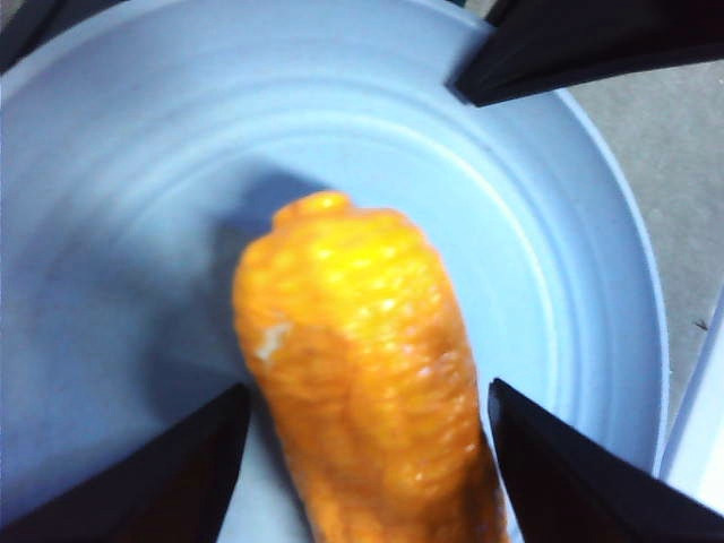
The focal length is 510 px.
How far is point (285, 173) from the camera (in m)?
0.14
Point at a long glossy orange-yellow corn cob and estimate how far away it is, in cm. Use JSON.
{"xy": [351, 328], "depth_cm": 10.1}
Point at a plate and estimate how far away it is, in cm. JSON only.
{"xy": [164, 123], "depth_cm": 12.3}
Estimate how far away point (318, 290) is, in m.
0.10
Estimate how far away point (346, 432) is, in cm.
10.4
